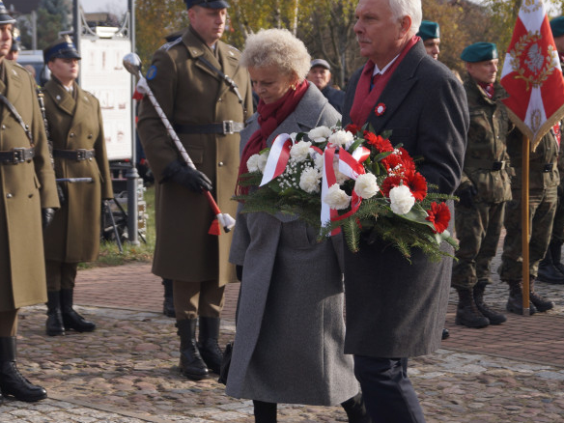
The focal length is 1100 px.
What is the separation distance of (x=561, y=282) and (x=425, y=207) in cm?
736

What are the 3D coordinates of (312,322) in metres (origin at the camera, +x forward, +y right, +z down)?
(4.87, 0.14, 0.49)

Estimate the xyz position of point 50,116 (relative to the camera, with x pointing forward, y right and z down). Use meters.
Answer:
(8.87, -1.88, -0.77)

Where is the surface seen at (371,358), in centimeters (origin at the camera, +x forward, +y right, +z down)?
(428, 35, 58)

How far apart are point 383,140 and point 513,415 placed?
8.50 feet

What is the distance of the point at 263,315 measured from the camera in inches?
193

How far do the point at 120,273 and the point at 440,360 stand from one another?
18.4 feet

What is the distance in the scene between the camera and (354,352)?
14.0 feet

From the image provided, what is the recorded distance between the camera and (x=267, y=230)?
4986 mm

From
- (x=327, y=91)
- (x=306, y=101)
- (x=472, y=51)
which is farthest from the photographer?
(x=327, y=91)

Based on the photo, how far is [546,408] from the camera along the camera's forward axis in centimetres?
624

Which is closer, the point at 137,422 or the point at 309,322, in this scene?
the point at 309,322

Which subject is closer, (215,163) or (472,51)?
(215,163)

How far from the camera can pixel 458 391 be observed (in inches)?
261

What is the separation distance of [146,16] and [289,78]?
3114cm

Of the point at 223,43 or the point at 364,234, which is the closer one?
the point at 364,234

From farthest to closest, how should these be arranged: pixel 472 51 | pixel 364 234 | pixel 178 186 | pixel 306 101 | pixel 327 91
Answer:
pixel 327 91
pixel 472 51
pixel 178 186
pixel 306 101
pixel 364 234

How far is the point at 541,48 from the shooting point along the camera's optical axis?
925 cm

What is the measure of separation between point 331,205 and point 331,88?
943 cm

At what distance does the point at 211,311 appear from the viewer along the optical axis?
23.1 feet

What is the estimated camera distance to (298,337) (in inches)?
192

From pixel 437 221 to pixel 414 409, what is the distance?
0.77 meters

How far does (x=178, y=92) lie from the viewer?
22.7 ft
